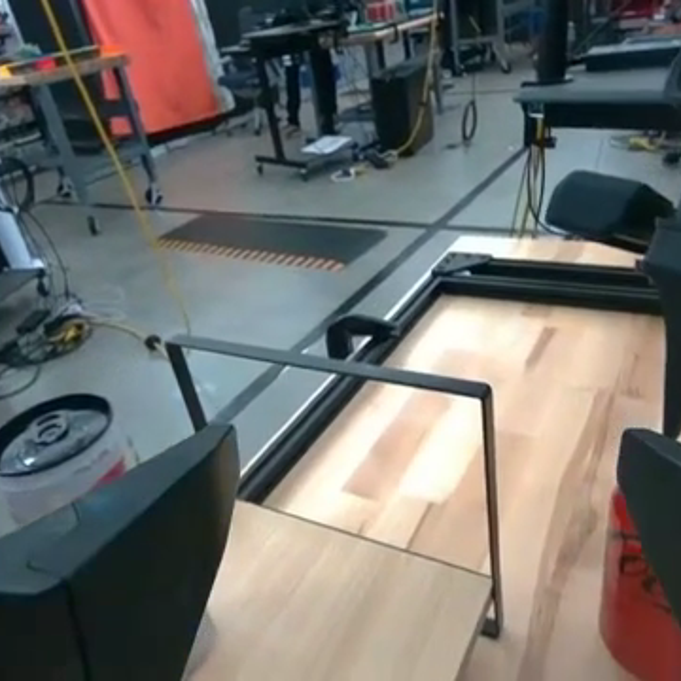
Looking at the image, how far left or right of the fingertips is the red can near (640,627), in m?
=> right: 0.123 metres
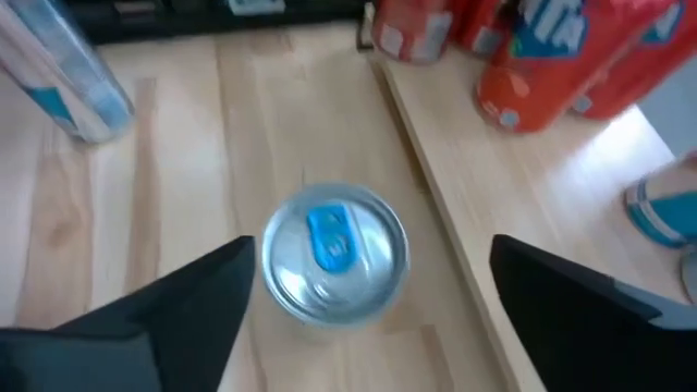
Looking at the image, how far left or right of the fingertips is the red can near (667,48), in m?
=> right: 0.179 metres
